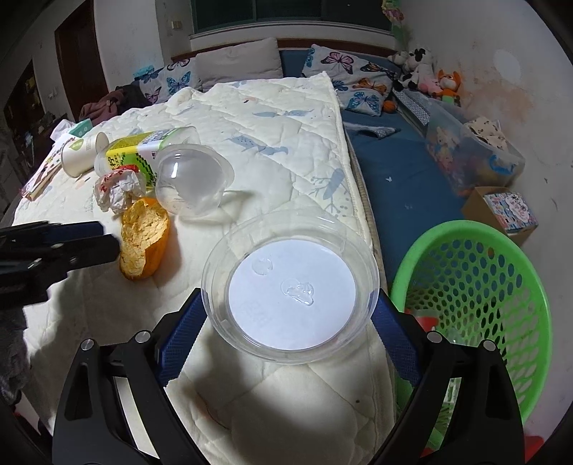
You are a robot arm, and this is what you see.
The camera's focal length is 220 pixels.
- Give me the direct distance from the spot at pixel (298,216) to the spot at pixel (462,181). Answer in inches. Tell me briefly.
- That's roughly 30.7 in.
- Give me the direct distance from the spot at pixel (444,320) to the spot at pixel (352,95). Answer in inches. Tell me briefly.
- That's roughly 50.1 in.
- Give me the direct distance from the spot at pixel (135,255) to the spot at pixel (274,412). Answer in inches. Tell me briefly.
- That's roughly 5.4 in.
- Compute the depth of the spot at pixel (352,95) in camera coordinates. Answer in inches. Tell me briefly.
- It's 43.7 in away.
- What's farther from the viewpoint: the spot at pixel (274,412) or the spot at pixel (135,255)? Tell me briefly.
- That would be the spot at pixel (135,255).
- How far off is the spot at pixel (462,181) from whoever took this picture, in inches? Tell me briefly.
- That's 23.7 in.
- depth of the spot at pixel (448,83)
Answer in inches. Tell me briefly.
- 29.8 in, roughly.
